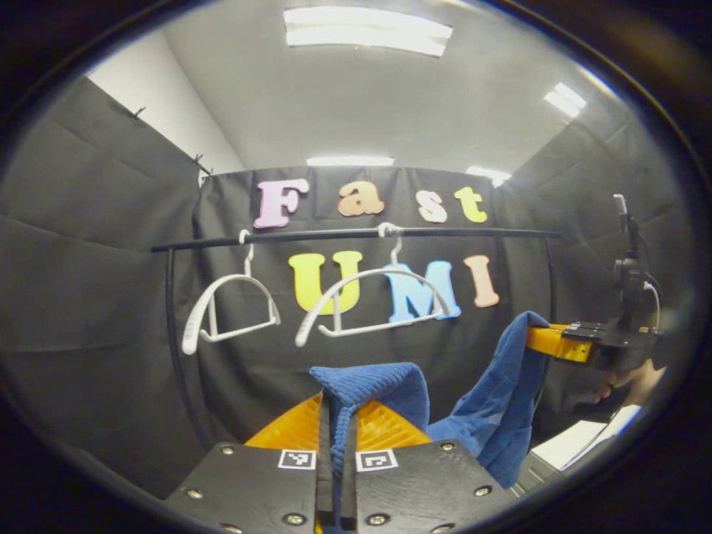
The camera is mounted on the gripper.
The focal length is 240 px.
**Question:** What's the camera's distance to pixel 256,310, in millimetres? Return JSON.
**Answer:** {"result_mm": 1007}

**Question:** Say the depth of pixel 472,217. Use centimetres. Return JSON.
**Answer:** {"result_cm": 119.8}

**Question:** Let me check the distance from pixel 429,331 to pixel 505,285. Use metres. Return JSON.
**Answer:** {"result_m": 0.496}

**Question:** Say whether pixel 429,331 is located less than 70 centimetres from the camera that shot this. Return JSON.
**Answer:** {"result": false}

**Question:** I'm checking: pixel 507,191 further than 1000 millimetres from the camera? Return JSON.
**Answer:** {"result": true}

